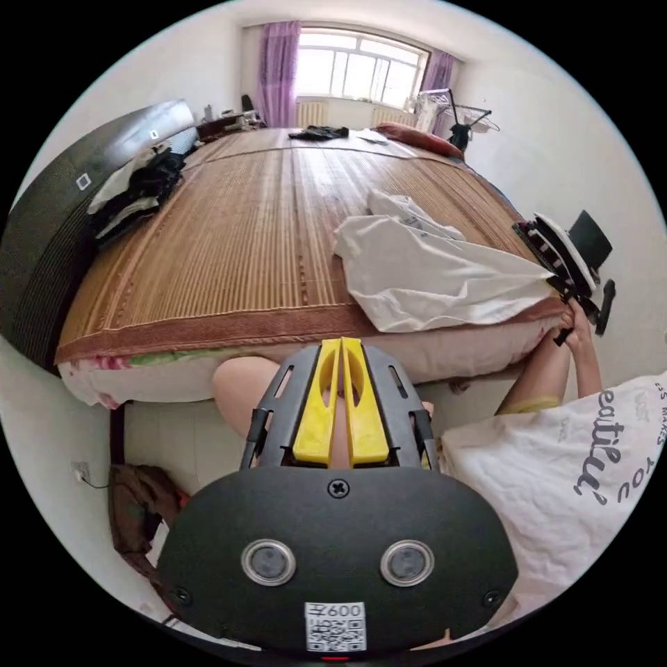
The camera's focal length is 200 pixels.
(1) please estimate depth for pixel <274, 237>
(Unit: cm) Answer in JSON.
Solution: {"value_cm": 40.7}
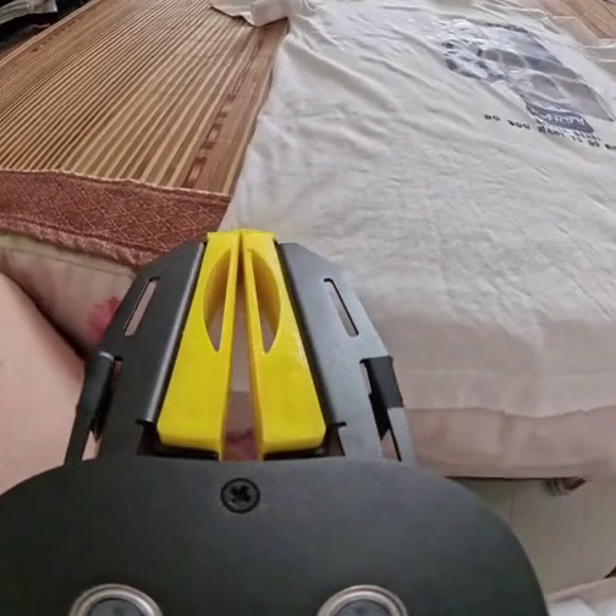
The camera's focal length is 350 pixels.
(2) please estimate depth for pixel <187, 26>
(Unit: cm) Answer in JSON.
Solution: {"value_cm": 37.0}
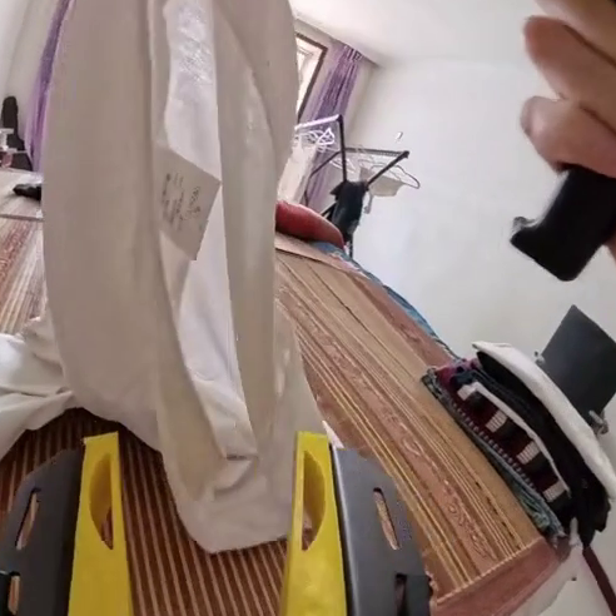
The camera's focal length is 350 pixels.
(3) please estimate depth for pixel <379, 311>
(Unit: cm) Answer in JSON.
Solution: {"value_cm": 114.1}
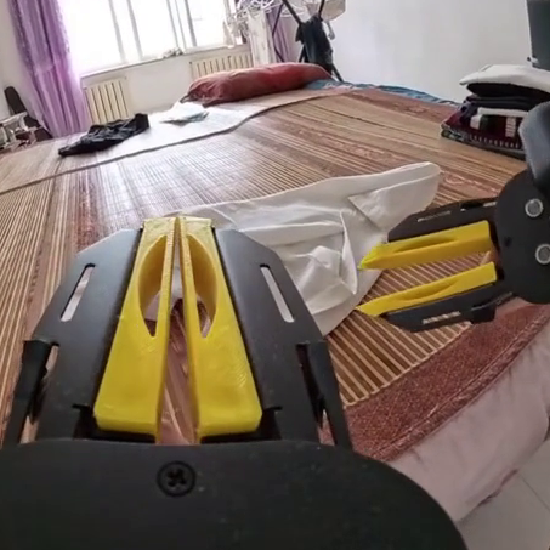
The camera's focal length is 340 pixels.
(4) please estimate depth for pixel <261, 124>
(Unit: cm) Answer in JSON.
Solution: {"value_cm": 107.8}
